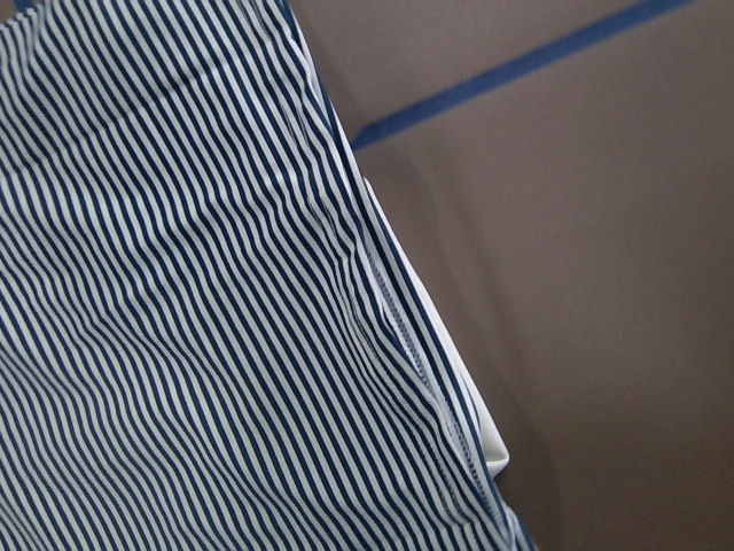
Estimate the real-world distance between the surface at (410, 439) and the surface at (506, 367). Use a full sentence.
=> The real-world distance between the surface at (410, 439) and the surface at (506, 367) is approximately 5.9 centimeters.
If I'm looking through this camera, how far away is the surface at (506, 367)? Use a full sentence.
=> Measured from the camera, the surface at (506, 367) is 26.3 centimeters away.
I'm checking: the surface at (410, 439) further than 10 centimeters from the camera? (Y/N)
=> Y.
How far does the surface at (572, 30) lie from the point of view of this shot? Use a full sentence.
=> The surface at (572, 30) is at a depth of 25.0 centimeters.
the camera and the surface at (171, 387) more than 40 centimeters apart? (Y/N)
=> N.
